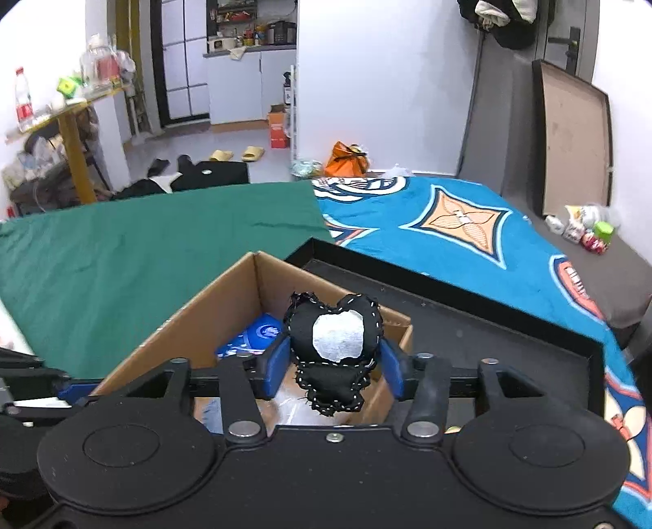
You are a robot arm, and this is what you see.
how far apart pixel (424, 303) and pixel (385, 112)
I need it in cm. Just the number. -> 132.4
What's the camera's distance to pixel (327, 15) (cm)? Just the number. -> 102.7
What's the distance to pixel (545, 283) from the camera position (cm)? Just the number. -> 38.1
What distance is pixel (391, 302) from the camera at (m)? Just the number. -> 0.357
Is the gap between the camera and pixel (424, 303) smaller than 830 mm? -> yes
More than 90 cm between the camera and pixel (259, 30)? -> yes
